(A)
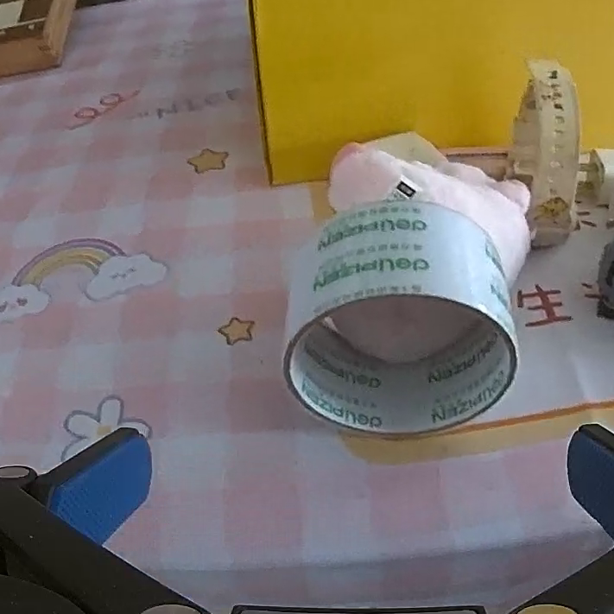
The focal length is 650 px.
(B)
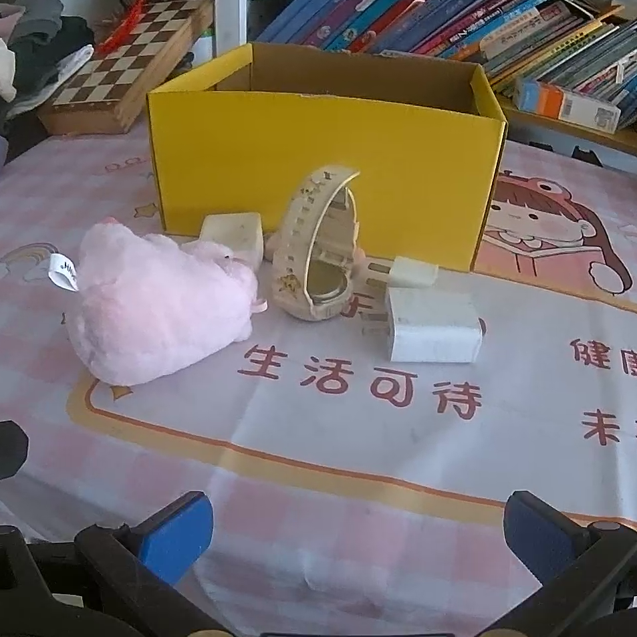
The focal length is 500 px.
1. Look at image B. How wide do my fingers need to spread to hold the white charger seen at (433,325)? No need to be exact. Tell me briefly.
Looks like 52 millimetres.
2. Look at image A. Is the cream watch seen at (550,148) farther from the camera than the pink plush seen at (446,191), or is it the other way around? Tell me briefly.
The cream watch is the more distant one.
